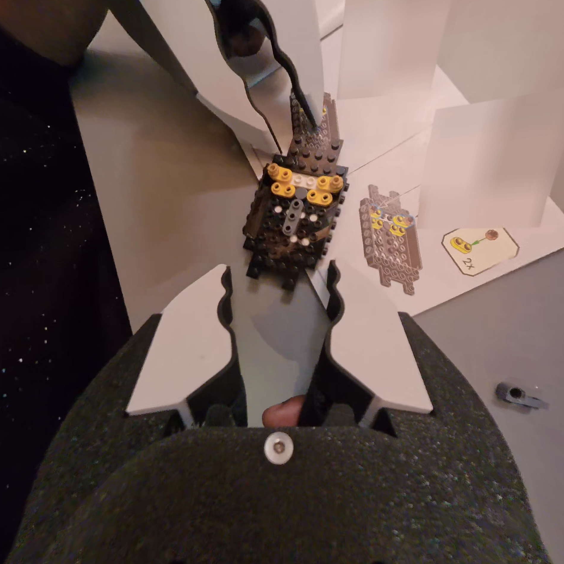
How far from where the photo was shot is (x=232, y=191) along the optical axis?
0.17 meters

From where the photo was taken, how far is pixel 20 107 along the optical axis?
215mm

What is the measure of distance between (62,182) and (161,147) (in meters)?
0.10

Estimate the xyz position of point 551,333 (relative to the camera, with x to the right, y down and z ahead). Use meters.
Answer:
(0.134, 0.025, 0.118)

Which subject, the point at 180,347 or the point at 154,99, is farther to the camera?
the point at 154,99

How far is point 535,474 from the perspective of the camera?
4.48 inches

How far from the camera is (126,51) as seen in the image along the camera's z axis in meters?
0.21

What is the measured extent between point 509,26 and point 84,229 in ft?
1.06

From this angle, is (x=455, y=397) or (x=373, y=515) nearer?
(x=373, y=515)

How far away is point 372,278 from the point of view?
0.14 m

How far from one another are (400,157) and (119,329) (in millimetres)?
231

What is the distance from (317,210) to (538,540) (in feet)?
0.46

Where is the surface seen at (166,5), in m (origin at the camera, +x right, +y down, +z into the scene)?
(-0.054, -0.130, 0.113)

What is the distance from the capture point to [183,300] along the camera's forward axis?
3.82 inches

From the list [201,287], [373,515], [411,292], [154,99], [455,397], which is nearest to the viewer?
[373,515]

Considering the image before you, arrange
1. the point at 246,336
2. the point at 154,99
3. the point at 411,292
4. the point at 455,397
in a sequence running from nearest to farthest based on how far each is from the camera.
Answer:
the point at 455,397 < the point at 411,292 < the point at 246,336 < the point at 154,99

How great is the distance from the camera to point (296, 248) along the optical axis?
14.7 cm

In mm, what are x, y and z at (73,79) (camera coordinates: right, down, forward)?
(-197, -192, 228)

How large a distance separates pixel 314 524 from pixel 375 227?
13.7cm

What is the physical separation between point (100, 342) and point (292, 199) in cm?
18.1

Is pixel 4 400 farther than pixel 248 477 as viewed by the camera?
Yes

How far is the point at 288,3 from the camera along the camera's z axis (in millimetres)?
116

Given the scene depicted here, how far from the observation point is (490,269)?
0.417ft
